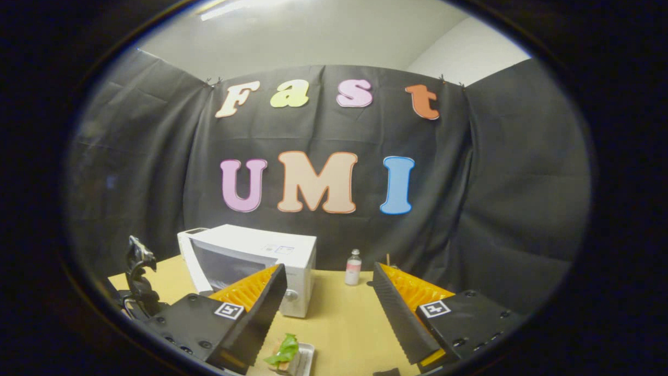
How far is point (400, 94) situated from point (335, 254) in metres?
1.004

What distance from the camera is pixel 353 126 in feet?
2.576

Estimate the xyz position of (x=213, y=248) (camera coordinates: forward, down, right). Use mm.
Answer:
(408, 208, -368)

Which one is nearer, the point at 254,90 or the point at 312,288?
the point at 312,288

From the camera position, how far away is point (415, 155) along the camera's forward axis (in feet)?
2.527

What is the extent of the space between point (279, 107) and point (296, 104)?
0.095 m

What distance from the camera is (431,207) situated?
754 millimetres

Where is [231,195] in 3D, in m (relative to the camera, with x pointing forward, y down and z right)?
(0.813, 0.041, -0.545)

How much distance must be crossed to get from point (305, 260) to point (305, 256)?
0.030m

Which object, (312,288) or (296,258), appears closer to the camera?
(296,258)

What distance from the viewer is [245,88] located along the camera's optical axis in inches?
32.61

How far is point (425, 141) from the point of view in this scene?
0.767m

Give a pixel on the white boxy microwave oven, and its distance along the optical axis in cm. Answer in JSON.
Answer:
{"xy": [259, 259], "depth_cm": 40.9}

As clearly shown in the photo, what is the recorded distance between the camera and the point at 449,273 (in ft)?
2.342

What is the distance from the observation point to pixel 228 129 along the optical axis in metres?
0.824

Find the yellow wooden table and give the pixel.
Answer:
[335, 325]

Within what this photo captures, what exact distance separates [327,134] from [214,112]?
79.0 centimetres

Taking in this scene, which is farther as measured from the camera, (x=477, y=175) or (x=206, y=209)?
(x=206, y=209)

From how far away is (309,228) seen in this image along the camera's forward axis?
2.600ft

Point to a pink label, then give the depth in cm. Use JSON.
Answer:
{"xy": [353, 268], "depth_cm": 65.7}
